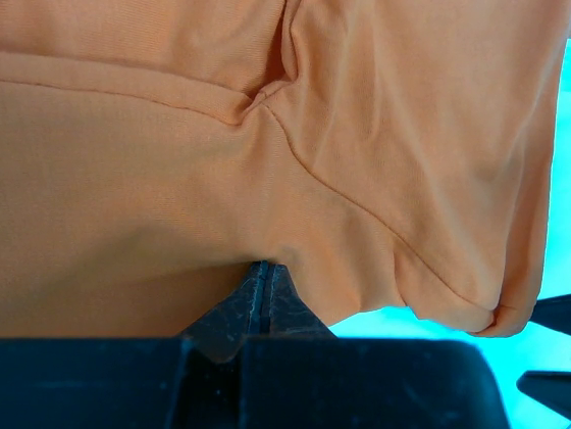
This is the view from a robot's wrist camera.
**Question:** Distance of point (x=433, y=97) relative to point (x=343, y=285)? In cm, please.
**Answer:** 9.3

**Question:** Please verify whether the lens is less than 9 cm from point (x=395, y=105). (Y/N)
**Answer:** N

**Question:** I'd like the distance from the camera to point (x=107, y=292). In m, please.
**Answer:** 0.125

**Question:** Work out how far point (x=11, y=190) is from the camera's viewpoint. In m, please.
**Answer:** 0.102

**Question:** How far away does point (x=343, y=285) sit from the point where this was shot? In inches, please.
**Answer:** 6.9

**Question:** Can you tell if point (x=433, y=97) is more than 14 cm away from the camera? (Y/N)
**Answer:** Y

